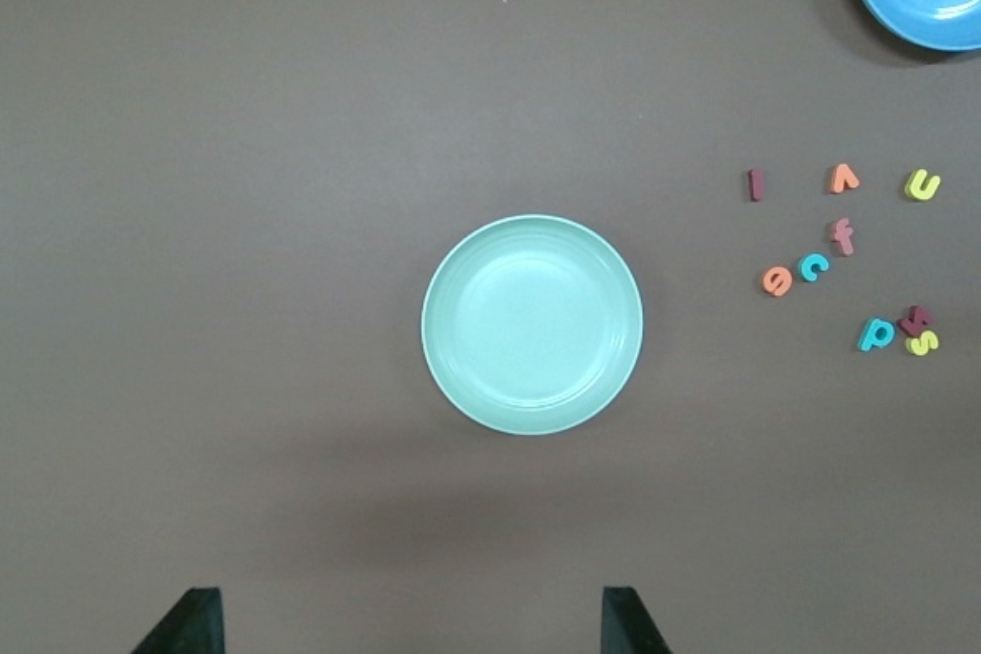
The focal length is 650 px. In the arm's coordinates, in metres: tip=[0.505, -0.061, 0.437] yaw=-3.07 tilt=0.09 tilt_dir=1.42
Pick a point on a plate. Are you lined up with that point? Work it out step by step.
Plate: at (533, 304)
Where the gripper would land: (452, 345)
Error right in the picture ≈ 0.074 m
Error up in the picture ≈ 0.036 m
Picture right, in the arm's axes = (cos(yaw), sin(yaw)) = (cos(-3.07), sin(-3.07)) = (-0.997, -0.072)
Picture up, in the arm's axes = (-sin(yaw), cos(yaw)) = (0.072, -0.997)
Move = error right * picture right + error up * picture up = 0.074 * (-0.997, -0.072) + 0.036 * (0.072, -0.997) = (-0.071, -0.041) m
Target = tip + move = (0.505, -0.061) + (-0.071, -0.041) = (0.434, -0.102) m
Distance to move = sqrt((-0.071)^2 + (-0.041)^2) = 0.082 m
Lined up (within 0.02 m)? 0.082 >= 0.02, so no
